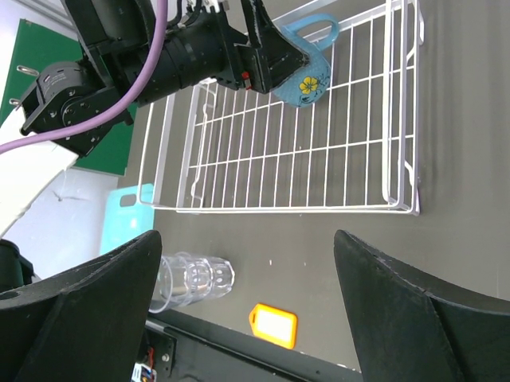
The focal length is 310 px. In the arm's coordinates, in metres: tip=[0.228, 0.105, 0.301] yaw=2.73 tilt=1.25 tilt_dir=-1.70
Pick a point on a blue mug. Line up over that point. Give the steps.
Blue mug: at (305, 87)
Spot straight below the gripper: (406, 262)
Offset right in the image ≈ -0.078 m
Offset up in the image ≈ 0.226 m
Image right, in the arm's axes = (cos(yaw), sin(yaw)) = (cos(2.73), sin(2.73)) = (-0.916, 0.400)
Image up, in the arm's axes = (-sin(yaw), cos(yaw)) = (-0.400, -0.916)
Move = offset right * image right + offset up * image up = -0.078 * (-0.916, 0.400) + 0.226 * (-0.400, -0.916) = (-0.019, -0.238) m
New position = tip + move = (0.228, 0.105) + (-0.019, -0.238) = (0.209, -0.133) m
Length of the move = sqrt((-0.019)^2 + (-0.238)^2) = 0.239 m
Lined up already (within 0.02 m)? 0.239 >= 0.02, so no
